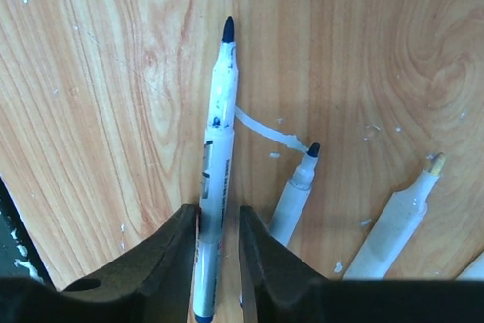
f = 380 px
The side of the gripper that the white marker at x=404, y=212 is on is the right.
